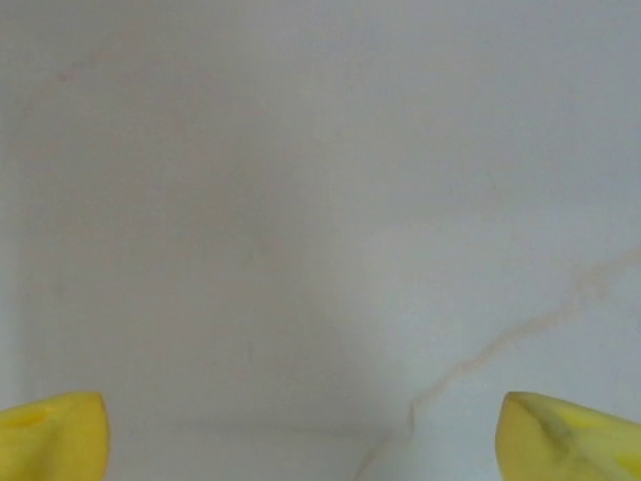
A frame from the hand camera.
What's the range from the camera to the spot at pixel <450, 69>? [cm] Approx. 22.3 cm
how far away is the spot at pixel <172, 279> from the camera in this shot
[cm] Approx. 24.6 cm
The spot at pixel <516, 329> is how far from the camera? [cm] Approx. 19.7 cm
